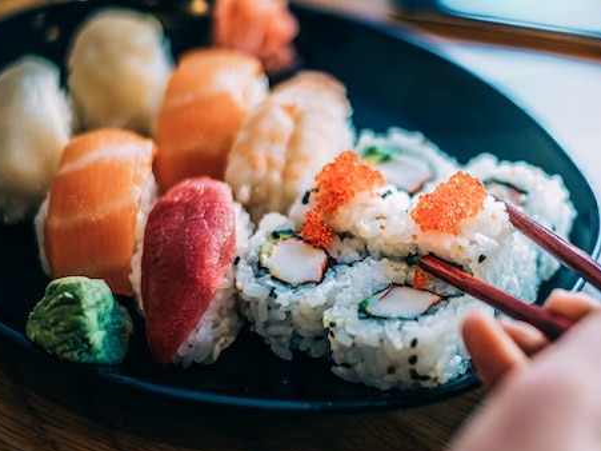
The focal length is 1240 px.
[request] How much jaw opening does the green wasabi mound at pixel (80,322) require in m? Round it.
[reply] To grasp the green wasabi mound at pixel (80,322), the gripper must open about 0.03 metres.
[request] Can you tell how far the green wasabi mound at pixel (80,322) is from the camera in m? Round it.
[reply] In this image, the depth of the green wasabi mound at pixel (80,322) is roughly 0.36 metres.
